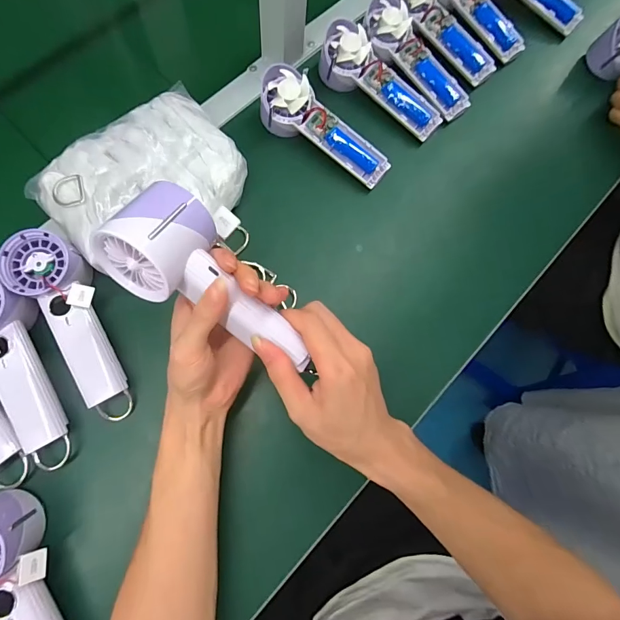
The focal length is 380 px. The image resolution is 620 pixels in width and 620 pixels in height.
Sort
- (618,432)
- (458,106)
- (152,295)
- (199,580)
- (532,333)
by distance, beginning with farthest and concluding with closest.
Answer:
(532,333) → (618,432) → (458,106) → (199,580) → (152,295)

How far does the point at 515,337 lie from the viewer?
3.042ft

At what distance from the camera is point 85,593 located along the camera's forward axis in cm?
33.7

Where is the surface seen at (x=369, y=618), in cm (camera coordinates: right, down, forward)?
(5.7, 31.2, 40.9)

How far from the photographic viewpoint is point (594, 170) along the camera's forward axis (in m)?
0.484

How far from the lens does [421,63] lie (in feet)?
1.546

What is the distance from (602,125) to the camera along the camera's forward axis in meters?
0.501

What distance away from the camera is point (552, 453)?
66.5 cm

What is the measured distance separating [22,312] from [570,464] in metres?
0.762

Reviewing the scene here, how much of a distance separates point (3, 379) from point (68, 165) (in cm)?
22.4

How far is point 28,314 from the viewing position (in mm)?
350

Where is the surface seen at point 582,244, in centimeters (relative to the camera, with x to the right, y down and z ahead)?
(42.0, -10.7, 62.5)

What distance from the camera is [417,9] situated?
490 mm

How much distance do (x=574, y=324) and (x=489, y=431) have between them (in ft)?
1.036

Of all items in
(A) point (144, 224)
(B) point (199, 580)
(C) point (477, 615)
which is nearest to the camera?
(A) point (144, 224)

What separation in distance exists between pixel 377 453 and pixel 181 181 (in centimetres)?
31.7

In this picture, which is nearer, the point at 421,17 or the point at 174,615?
the point at 174,615

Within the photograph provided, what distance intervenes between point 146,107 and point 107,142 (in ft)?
0.208

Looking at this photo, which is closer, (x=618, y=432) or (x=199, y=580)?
(x=199, y=580)

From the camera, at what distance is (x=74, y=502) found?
1.137 feet

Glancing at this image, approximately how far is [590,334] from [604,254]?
0.126 meters

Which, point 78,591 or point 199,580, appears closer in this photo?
point 199,580

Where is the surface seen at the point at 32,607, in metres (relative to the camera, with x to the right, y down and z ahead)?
(-0.215, 0.227, 0.286)
